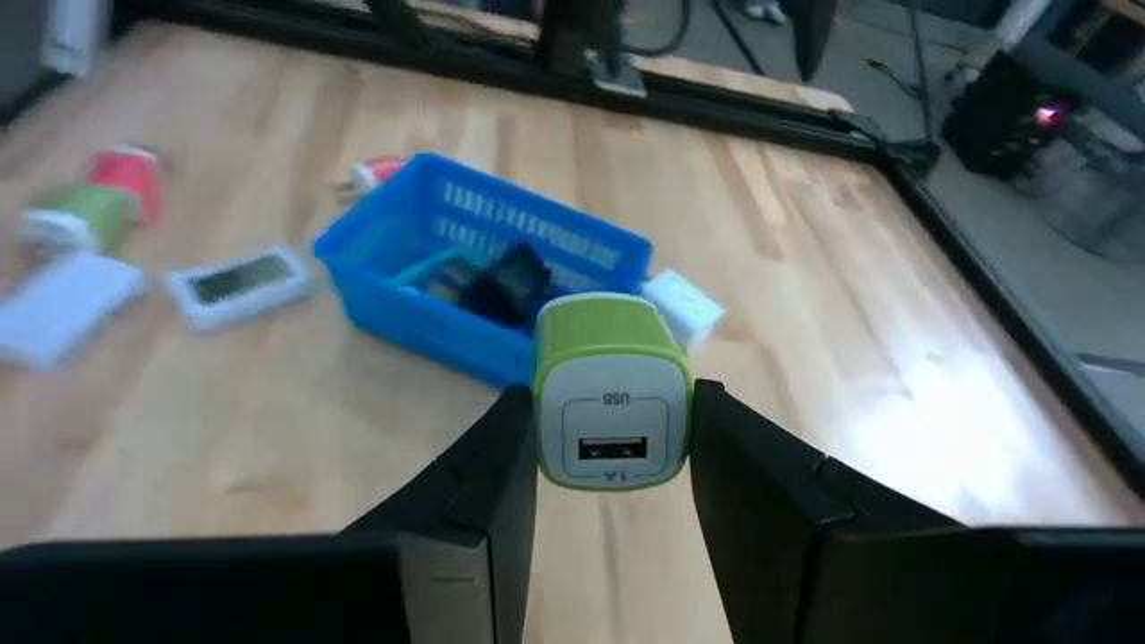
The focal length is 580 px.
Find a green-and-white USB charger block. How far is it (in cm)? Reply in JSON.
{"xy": [614, 381], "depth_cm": 10.1}
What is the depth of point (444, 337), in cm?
29.1
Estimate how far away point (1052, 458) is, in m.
0.381
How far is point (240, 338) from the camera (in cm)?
29.8
